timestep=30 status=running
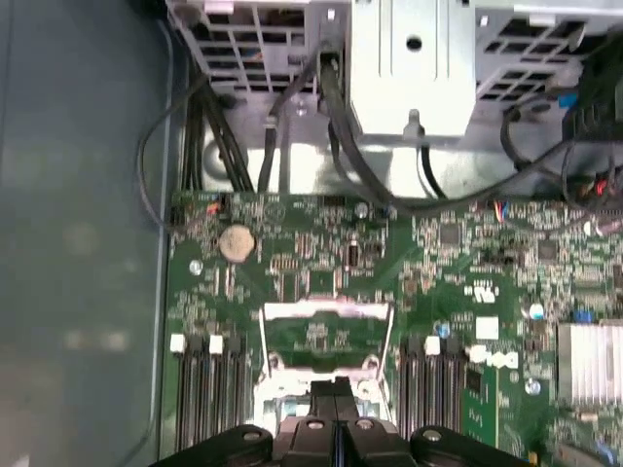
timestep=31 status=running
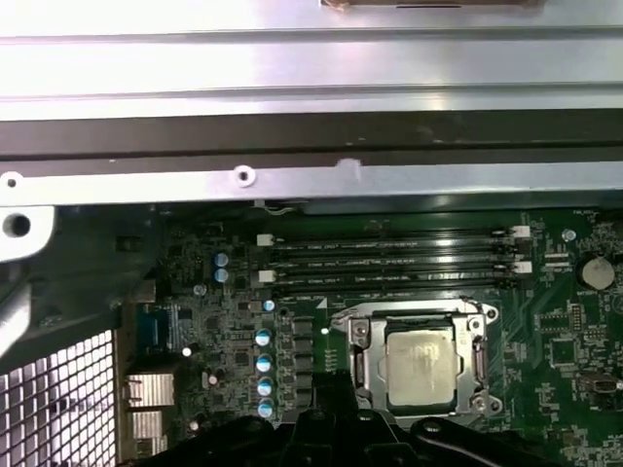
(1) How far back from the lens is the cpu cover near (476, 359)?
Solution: 0.228 m
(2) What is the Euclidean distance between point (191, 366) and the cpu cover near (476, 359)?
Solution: 0.169 m
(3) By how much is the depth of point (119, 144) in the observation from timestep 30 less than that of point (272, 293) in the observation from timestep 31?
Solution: 0.061 m
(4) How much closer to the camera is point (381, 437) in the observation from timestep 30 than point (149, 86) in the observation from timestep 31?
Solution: 0.155 m
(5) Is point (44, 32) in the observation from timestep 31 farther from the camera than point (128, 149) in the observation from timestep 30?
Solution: Yes
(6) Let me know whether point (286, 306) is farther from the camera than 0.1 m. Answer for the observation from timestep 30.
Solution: Yes
